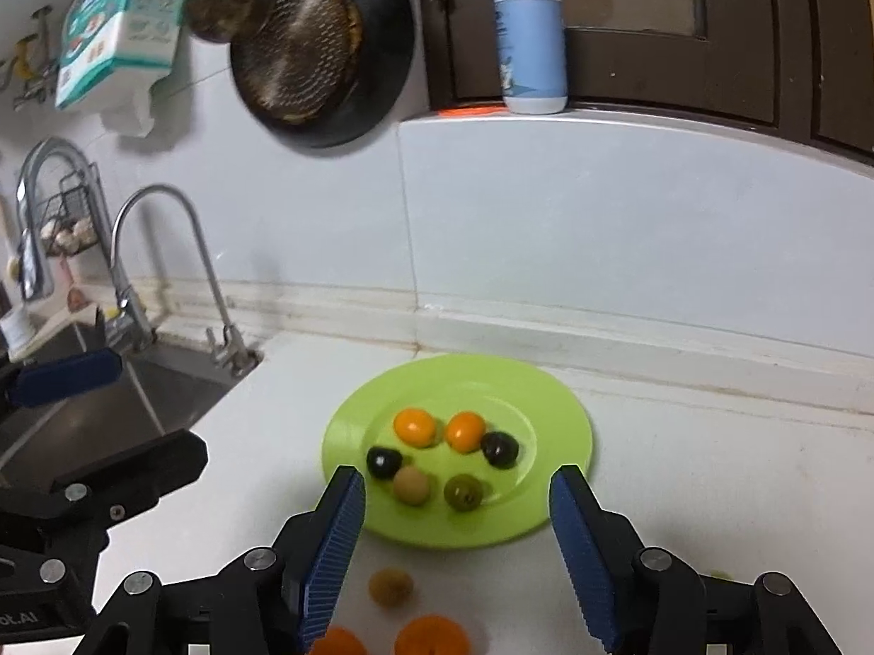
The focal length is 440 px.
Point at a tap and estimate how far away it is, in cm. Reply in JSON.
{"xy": [232, 354], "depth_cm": 48.7}
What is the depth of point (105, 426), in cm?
44.8
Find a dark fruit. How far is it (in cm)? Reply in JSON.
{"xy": [499, 447], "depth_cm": 32.1}
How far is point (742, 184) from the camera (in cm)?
29.2
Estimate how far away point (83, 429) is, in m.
0.470
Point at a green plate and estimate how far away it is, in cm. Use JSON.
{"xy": [519, 400], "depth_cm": 39.0}
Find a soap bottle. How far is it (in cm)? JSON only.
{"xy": [527, 3], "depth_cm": 27.2}
